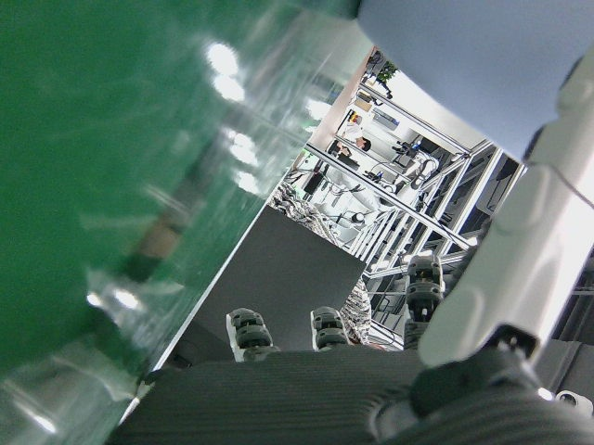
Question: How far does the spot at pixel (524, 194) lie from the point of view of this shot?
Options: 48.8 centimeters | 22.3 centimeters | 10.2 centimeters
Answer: 10.2 centimeters

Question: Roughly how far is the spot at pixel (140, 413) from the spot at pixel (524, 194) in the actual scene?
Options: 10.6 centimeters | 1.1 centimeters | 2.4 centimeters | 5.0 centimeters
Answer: 10.6 centimeters

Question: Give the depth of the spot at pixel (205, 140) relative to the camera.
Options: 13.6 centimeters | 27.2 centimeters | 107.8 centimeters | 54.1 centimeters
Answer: 13.6 centimeters

